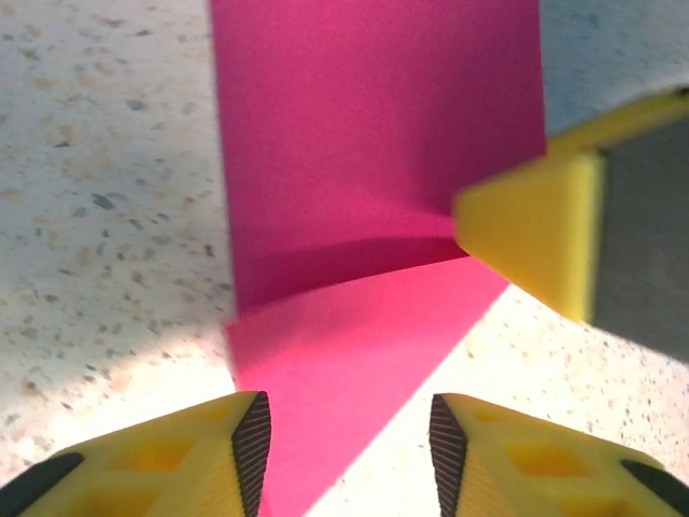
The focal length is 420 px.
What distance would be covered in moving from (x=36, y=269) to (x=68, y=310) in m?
0.013

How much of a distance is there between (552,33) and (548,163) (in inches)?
4.01

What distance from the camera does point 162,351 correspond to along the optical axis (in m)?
0.120

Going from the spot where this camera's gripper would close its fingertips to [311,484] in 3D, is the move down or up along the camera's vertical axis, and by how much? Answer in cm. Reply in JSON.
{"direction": "down", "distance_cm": 4.4}

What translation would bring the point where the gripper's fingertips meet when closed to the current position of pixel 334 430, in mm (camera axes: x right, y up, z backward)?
(-5, -24, -49)

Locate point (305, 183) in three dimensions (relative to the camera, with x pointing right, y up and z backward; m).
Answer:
(-0.012, 0.022, -0.125)

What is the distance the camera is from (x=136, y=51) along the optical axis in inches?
4.15

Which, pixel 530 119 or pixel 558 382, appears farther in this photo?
pixel 558 382

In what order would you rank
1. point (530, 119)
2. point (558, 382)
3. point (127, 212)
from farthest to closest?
point (558, 382) > point (530, 119) > point (127, 212)

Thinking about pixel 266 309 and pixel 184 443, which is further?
pixel 266 309

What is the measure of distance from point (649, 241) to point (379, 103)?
0.259 feet

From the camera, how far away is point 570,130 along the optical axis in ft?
0.415

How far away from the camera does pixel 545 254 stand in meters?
0.089

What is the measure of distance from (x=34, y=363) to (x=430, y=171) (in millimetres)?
122

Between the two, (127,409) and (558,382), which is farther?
(558,382)

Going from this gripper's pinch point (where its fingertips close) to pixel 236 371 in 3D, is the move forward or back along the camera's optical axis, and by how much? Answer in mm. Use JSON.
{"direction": "forward", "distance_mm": 34}

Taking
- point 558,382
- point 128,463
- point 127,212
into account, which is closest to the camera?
point 128,463

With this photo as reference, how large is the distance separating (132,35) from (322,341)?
0.325 feet

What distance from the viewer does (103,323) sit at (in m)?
0.112

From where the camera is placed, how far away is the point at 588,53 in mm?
168

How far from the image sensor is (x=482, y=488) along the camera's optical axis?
0.210 feet

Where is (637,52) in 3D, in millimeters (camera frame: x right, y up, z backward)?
(127, 89, -179)

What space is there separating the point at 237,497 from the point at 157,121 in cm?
9.2

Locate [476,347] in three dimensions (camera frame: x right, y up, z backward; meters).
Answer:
(0.053, -0.036, -0.169)

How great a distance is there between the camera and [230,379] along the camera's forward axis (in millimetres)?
130

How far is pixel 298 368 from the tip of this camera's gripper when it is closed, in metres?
0.044

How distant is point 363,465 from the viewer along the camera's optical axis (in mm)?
155
